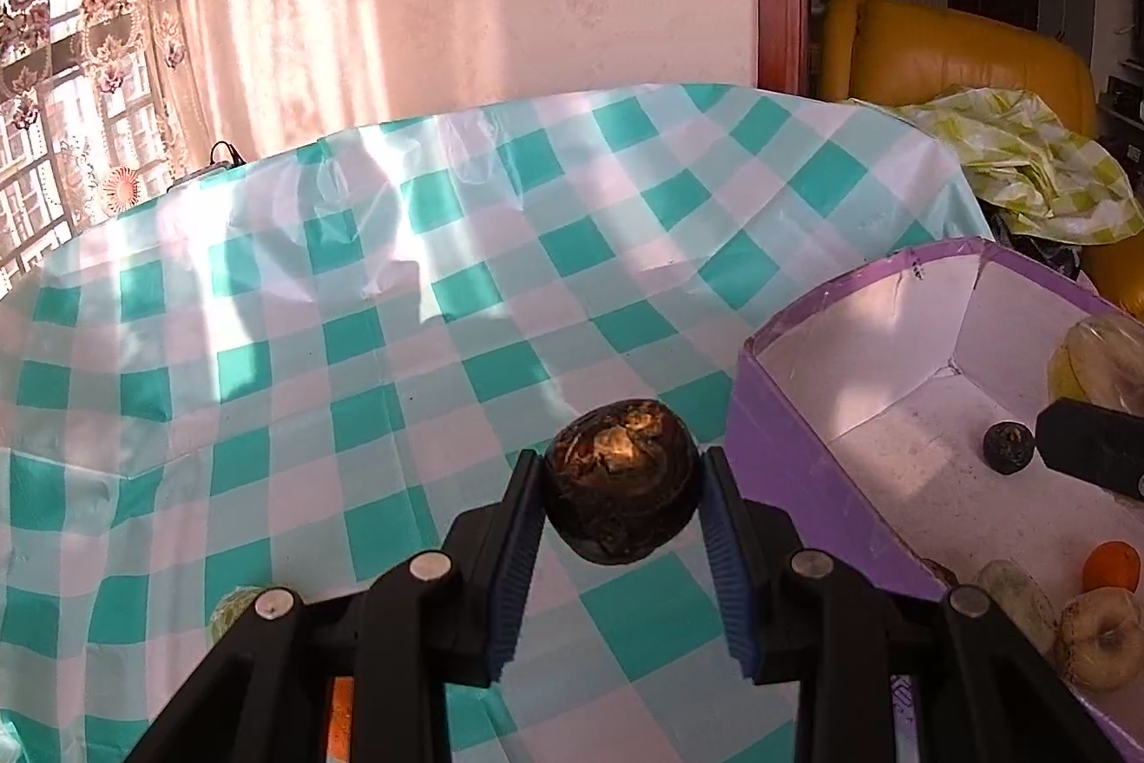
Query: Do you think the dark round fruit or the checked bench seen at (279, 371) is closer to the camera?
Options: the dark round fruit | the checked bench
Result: the dark round fruit
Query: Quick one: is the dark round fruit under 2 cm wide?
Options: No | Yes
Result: No
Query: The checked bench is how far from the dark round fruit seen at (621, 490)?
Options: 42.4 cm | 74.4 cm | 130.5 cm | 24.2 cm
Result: 42.4 cm
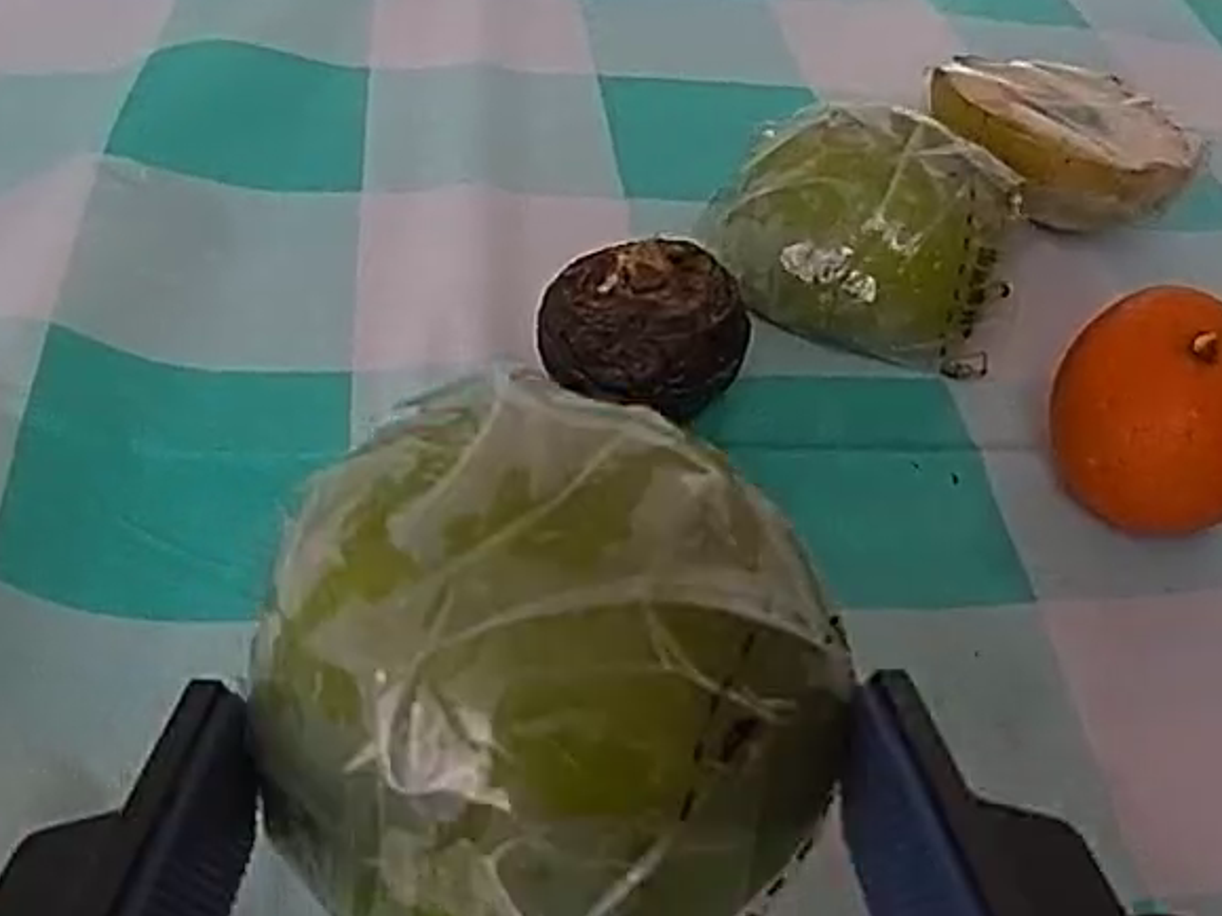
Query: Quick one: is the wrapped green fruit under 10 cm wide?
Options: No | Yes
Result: Yes
